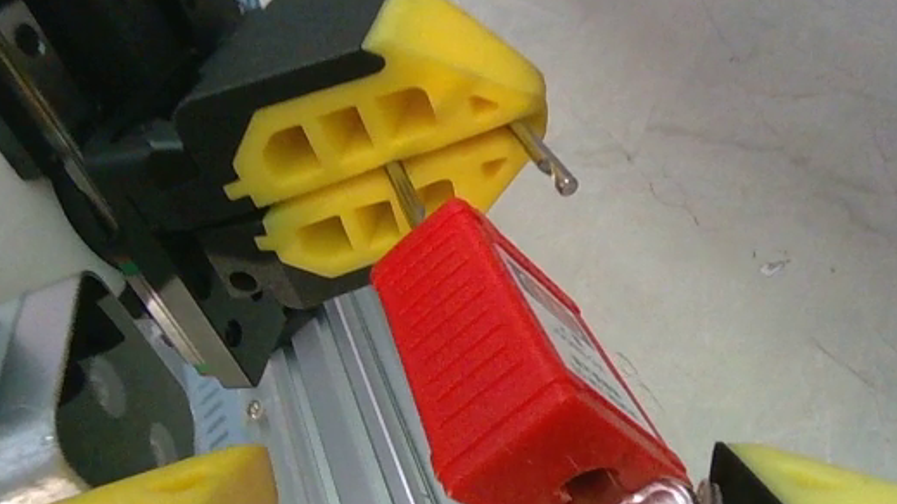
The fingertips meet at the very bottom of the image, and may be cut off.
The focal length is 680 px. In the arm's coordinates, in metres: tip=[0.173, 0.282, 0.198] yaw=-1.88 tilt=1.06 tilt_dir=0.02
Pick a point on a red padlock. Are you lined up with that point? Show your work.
Red padlock: pixel (526, 404)
Spot straight below the gripper: (491, 480)
Offset right in the image ~ 0.012 m
Offset up in the image ~ 0.006 m
Image right, in the arm's axes = (cos(yaw), sin(yaw)) = (cos(-1.88), sin(-1.88)) = (-0.304, -0.953)
Image up, in the arm's axes = (-sin(yaw), cos(yaw)) = (0.953, -0.304)
Move = offset right * image right + offset up * image up = 0.012 * (-0.304, -0.953) + 0.006 * (0.953, -0.304) = (0.002, -0.013) m
New position = tip + move = (0.173, 0.282) + (0.002, -0.013) = (0.175, 0.269) m
Distance to move = sqrt(0.002**2 + (-0.013)**2) = 0.013 m
Lined up (within 0.02 m)? 0.013 < 0.02, so yes
